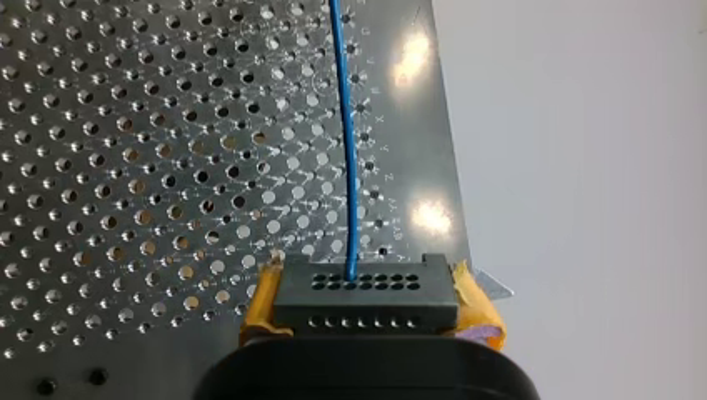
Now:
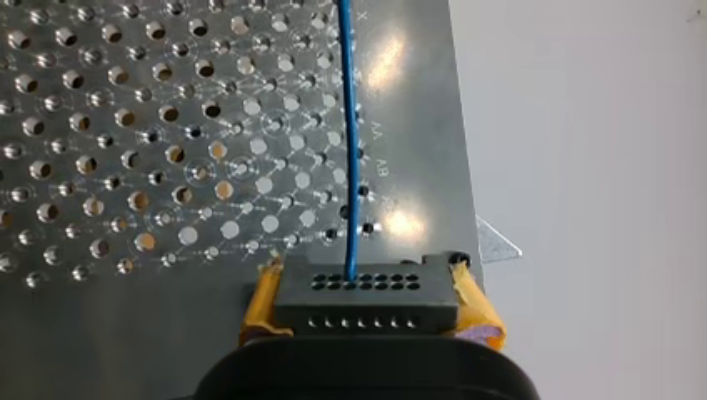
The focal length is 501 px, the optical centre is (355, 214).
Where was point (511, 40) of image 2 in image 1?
[500, 123]
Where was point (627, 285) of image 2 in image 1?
[605, 316]
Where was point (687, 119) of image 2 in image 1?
[655, 176]
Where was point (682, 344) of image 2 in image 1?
[656, 362]
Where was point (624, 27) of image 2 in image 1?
[597, 104]
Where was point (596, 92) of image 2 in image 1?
[573, 159]
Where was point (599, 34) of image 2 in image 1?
[575, 112]
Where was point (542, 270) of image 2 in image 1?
[531, 306]
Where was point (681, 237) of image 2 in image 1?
[651, 274]
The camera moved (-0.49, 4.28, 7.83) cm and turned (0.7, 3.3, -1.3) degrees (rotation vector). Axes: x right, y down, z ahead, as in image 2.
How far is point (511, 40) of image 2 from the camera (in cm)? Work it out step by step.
In image 1: (500, 123)
Lens distortion: small
With the camera's turn undone = (500, 123) rotated by (-0.7, -3.3, 1.3) degrees = (471, 134)
Parallax in y = 134 − 40 = 94 px
Pixels from centre = 134 − 214 = -80 px
Depth = (focal length × move down − pixels from centre × move ahead) ÷ parallax = (501 × 4.28 − (-80) × 7.83) ÷ 94 = (2144.28 − (-626.4)) ÷ 94 = 2770.68 ÷ 94 = 29.5 cm
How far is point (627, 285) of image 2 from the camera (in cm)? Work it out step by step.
In image 1: (605, 316)
Lens distortion: small
With the camera's turn undone = (605, 316) rotated by (-0.7, -3.3, 1.3) degrees = (568, 325)
Parallax in x = 568 − 627 = -59 px
Pixels from centre = 568 − 355 = 213 px
Depth = (focal length × move right − pixels from centre × move ahead) ÷ parallax = (501 × (-0.49) − 213 × 7.83) ÷ (-59) = (-245.49 − 1667.79) ÷ (-59) = -1913.28 ÷ (-59) = 32.4 cm
